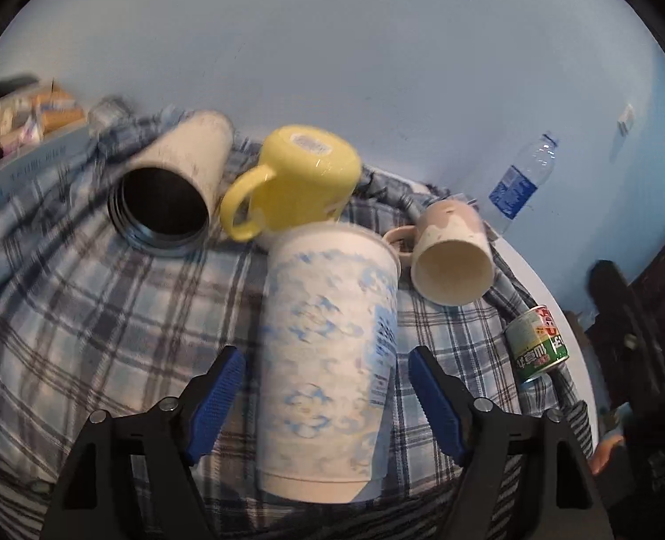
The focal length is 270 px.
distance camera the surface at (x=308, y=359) 10.7 cm
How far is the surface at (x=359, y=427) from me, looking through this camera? 9.3 cm
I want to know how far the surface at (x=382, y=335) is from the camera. 11.7 cm
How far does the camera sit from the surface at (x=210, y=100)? 30.7 cm
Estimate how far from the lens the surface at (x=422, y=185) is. 48.6 cm
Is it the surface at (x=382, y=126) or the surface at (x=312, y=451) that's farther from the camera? the surface at (x=382, y=126)
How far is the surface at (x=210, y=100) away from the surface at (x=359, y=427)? 41.7 cm
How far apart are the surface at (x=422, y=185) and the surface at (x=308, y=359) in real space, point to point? 46.5 cm
